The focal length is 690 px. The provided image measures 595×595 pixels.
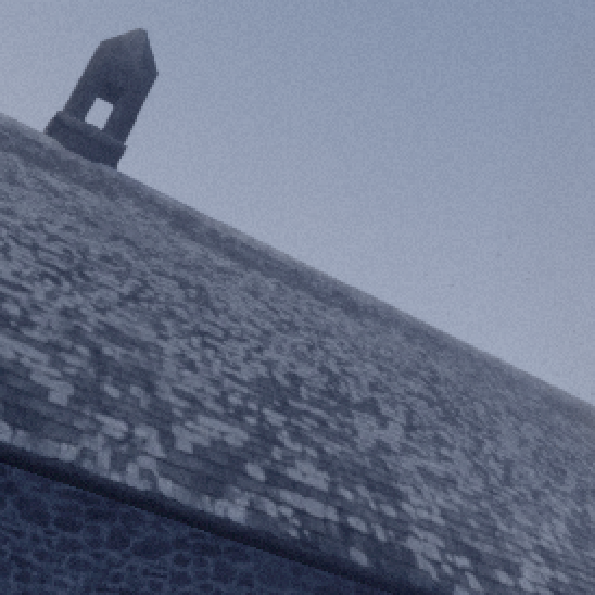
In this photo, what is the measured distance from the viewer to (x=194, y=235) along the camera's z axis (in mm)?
17122

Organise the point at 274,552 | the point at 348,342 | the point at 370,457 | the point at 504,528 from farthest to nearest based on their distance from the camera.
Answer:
1. the point at 348,342
2. the point at 504,528
3. the point at 370,457
4. the point at 274,552

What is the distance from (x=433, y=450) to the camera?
15274mm

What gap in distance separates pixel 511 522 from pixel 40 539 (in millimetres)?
9281

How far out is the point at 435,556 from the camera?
1261 centimetres

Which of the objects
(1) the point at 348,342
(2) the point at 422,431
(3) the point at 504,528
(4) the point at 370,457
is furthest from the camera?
(1) the point at 348,342

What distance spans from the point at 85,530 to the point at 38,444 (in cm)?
126

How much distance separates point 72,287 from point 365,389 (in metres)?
6.68

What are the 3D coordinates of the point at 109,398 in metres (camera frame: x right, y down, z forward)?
(-2.78, 1.38, 10.82)

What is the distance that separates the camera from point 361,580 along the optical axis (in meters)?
11.3

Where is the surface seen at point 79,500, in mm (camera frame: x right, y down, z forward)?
(-2795, 2466, 9631)

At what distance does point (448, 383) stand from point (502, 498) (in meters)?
3.73

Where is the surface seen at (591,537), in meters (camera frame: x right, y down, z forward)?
(6.28, 4.89, 16.41)

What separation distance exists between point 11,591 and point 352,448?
6265 mm

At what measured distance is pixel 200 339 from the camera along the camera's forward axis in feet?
44.4

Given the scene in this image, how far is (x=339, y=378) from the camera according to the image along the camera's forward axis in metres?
15.5

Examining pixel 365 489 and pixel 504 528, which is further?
pixel 504 528

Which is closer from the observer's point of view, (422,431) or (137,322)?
(137,322)

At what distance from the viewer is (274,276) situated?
58.6 feet

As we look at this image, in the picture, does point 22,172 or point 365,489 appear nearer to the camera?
point 365,489

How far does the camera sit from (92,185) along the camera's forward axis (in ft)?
52.5

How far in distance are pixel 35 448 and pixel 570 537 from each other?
11428mm

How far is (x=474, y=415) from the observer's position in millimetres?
17884
